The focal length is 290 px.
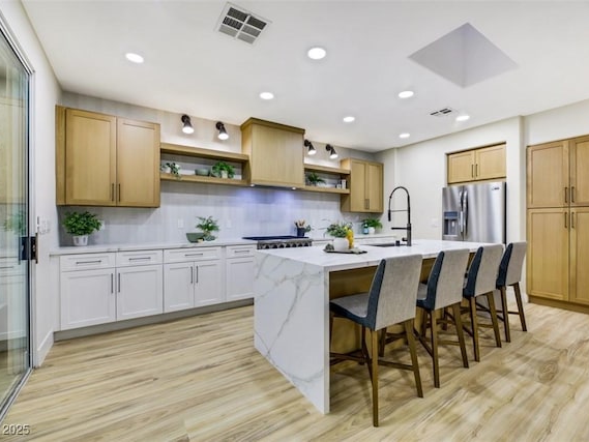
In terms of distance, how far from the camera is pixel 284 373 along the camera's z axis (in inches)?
86.9

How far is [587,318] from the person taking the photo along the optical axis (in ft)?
11.1

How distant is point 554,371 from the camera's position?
2199mm

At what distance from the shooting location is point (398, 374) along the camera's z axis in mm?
2203

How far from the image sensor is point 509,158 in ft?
13.5

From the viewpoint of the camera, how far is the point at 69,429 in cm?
169

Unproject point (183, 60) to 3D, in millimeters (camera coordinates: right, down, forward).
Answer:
(-1017, -1479, 2707)

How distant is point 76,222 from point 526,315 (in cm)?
534

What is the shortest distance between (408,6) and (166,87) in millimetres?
2544

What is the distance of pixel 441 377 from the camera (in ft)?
7.03

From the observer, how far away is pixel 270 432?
1.63 m

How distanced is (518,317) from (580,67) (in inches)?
109

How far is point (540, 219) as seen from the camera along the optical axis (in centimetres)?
390

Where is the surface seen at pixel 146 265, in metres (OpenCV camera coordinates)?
(-1.65, 0.50, 3.30)

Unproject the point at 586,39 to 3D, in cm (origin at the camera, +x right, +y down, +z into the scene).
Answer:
(240, -149, 232)

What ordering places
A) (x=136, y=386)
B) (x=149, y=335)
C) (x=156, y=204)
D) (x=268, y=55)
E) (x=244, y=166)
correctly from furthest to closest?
(x=244, y=166) > (x=156, y=204) > (x=149, y=335) > (x=268, y=55) > (x=136, y=386)

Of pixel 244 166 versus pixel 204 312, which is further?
pixel 244 166

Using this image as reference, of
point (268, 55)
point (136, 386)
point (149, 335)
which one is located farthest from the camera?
point (149, 335)

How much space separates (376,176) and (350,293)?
4152 millimetres

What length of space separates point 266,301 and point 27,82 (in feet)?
8.24

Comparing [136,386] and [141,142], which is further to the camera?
[141,142]

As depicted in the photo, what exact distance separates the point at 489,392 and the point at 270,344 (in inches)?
63.0

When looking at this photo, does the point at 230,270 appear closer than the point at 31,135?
No
